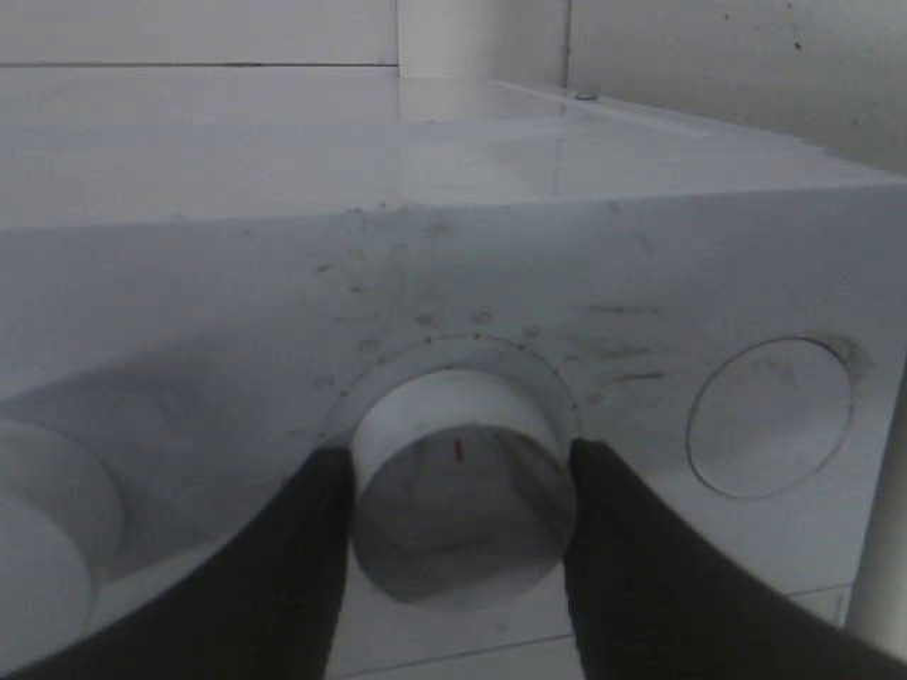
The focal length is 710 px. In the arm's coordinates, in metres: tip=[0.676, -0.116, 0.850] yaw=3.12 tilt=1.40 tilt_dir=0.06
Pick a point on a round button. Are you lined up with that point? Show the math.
Round button: pixel (773, 417)
Spot straight below the gripper: (454, 496)
Offset right in the image ≈ -0.009 m (measured parallel to the ground, though from here the point appears right of the landing spot)
Offset up in the image ≈ 0.004 m
Image right, in the arm's axes = (cos(yaw), sin(yaw)) = (cos(3.12), sin(3.12)) = (-1.000, 0.022)
Image up, in the arm's axes = (-sin(yaw), cos(yaw)) = (-0.022, -1.000)
Move = offset right × image right + offset up × image up = -0.009 × (-1.000, 0.022) + 0.004 × (-0.022, -1.000) = (0.009, -0.004) m
Target = tip + move = (0.676, -0.116) + (0.009, -0.004) = (0.685, -0.120) m
Length of the move = √(0.009² + (-0.004)²) = 0.010 m
Lined up (within 0.02 m)? 0.010 < 0.02, so yes
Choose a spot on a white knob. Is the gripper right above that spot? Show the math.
White knob: pixel (461, 483)
Spot straight below the gripper: (454, 496)
Offset right in the image ≈ 0.010 m
Offset up in the image ≈ 0.010 m
Image right, in the arm's axes = (cos(yaw), sin(yaw)) = (cos(3.12), sin(3.12)) = (-1.000, 0.022)
Image up, in the arm's axes = (-sin(yaw), cos(yaw)) = (-0.022, -1.000)
Move = offset right × image right + offset up × image up = 0.010 × (-1.000, 0.022) + 0.010 × (-0.022, -1.000) = (-0.010, -0.010) m
Target = tip + move = (0.676, -0.116) + (-0.010, -0.010) = (0.666, -0.126) m
Length of the move = √((-0.010)² + (-0.010)²) = 0.014 m
Lined up (within 0.02 m)? 0.014 < 0.02, so yes
